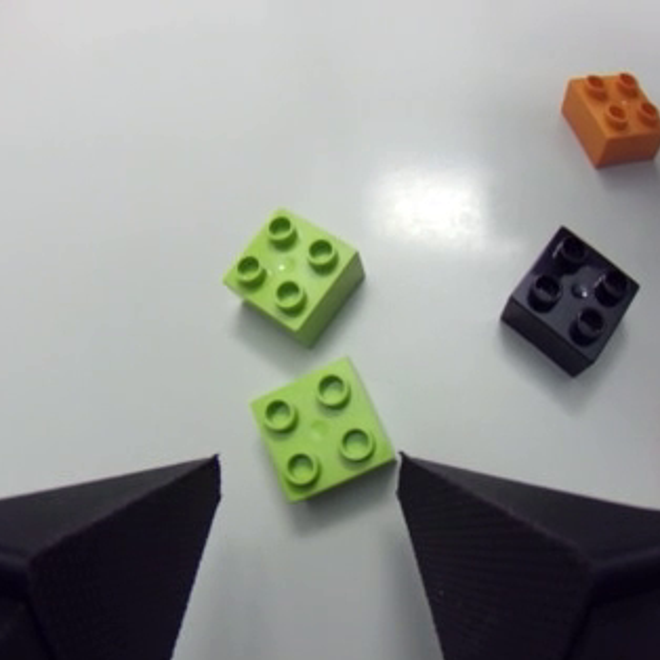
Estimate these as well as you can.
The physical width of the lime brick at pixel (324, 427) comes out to 3.1 cm.
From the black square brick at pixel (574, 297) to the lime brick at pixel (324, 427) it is 8.2 cm.
